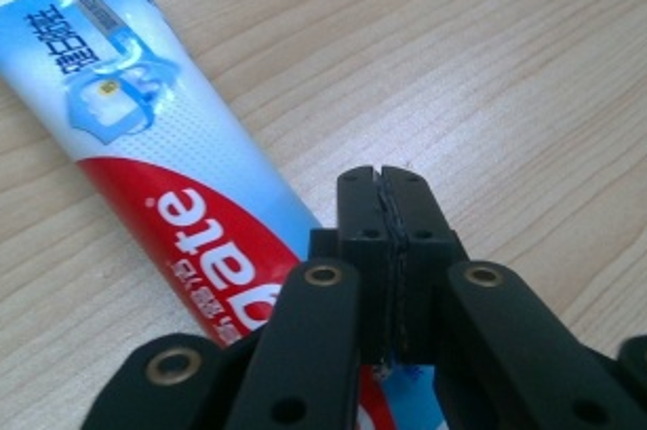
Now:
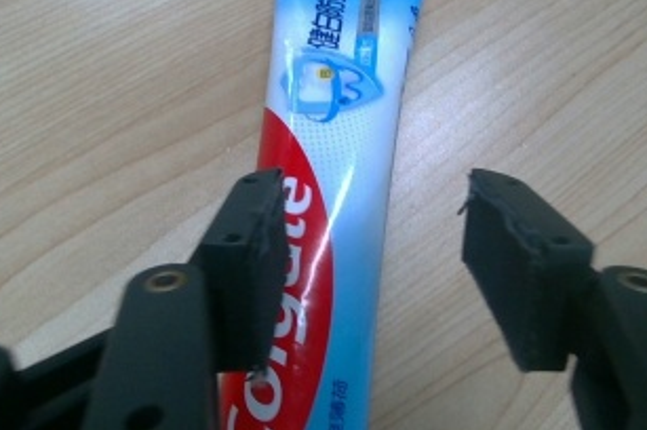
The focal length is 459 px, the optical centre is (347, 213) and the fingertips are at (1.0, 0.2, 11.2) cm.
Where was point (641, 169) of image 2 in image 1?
[541, 196]
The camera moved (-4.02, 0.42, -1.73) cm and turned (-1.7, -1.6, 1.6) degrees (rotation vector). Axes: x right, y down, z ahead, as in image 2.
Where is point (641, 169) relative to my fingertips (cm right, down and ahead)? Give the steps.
Match in image 1: (541, 196)
Lens distortion: small
With the camera's turn undone = (541, 196) rotated by (1.7, 1.6, -1.6) degrees = (556, 176)
Parallax in x = 556 - 641 = -85 px
Pixels from centre = 556 - 347 = 209 px
Depth = (focal length · move right - pixels from centre · move ahead) / parallax = (459 · (-4.02) - 209 · (-1.73)) / (-85) = (-1845.18 - (-361.57)) / (-85) = -1483.61 / (-85) = 17.5 cm
Right of the camera = (x - centre x) · depth / focal length = (641 - 347) · 17.5 / 459 = 11.2 cm
Down from the camera = (y - centre y) · depth / focal length = (169 - 213) · 17.5 / 459 = -1.7 cm
Offset = (right, down, depth) - fingertips = (11.2, -1.7, 17.5) - (1.0, 0.2, 11.2) = (10.2, -1.9, 6.3) cm
Between the fingers? no
